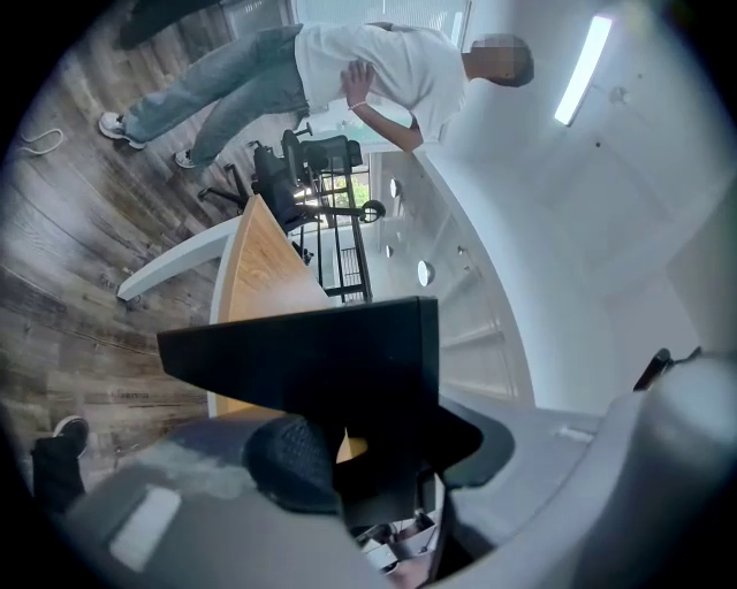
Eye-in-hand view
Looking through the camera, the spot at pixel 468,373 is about 14.4 ft away.
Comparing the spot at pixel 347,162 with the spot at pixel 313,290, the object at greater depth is the spot at pixel 347,162.
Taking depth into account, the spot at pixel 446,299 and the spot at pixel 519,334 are 13.1 ft apart.
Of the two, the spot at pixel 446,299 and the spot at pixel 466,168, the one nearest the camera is the spot at pixel 466,168.
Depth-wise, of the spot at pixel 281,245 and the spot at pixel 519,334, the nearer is the spot at pixel 281,245.
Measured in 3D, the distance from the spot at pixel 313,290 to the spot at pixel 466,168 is 9.2 ft.
